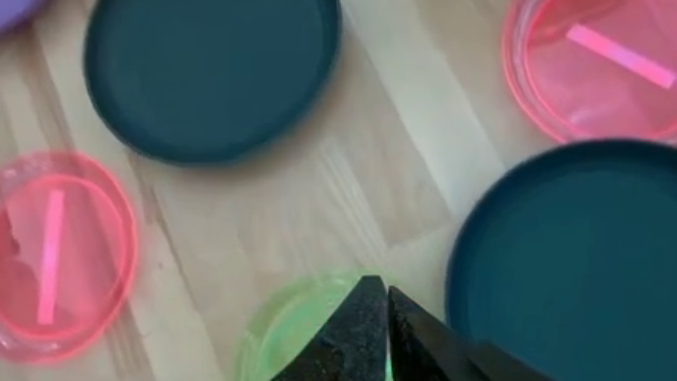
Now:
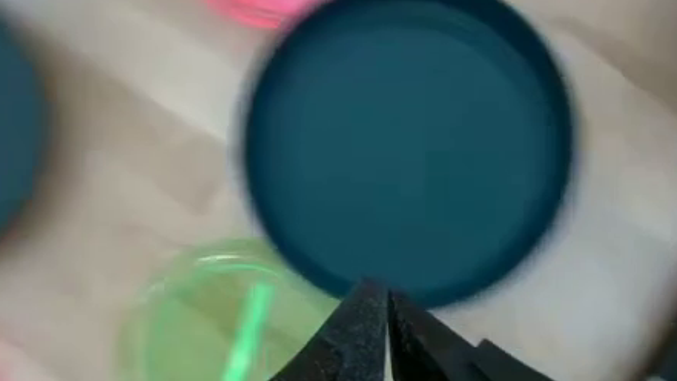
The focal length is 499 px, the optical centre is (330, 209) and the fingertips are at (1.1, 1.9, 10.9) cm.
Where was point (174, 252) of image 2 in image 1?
[345, 263]
